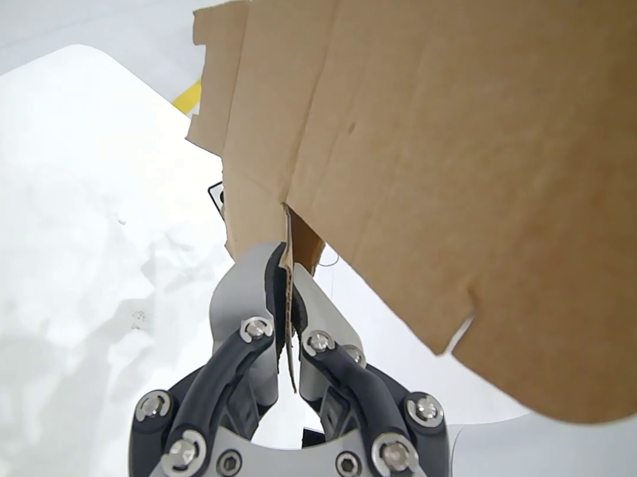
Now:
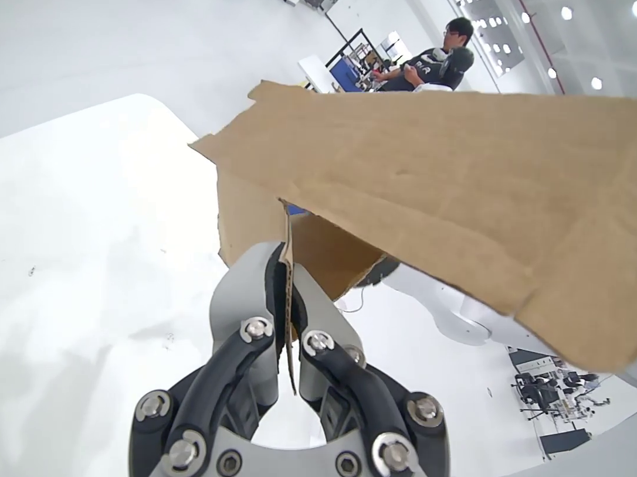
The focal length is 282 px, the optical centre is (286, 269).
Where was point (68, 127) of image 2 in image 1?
out of view
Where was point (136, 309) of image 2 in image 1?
[97, 290]
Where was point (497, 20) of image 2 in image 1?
out of view
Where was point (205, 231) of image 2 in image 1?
[170, 195]
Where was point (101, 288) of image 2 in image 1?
[52, 272]
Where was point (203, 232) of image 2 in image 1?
[168, 197]
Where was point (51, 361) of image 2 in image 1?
[6, 358]
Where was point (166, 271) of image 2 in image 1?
[128, 245]
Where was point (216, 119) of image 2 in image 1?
[185, 71]
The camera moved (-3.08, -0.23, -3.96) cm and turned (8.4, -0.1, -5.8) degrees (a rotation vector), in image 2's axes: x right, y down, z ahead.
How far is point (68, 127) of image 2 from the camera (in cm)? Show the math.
Same point in image 1: out of view, so can't triangulate
Depth by eye ≈ 38.8 cm
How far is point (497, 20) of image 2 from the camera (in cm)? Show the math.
Same point in image 1: out of view, so can't triangulate
Depth by eye ≈ 520.1 cm
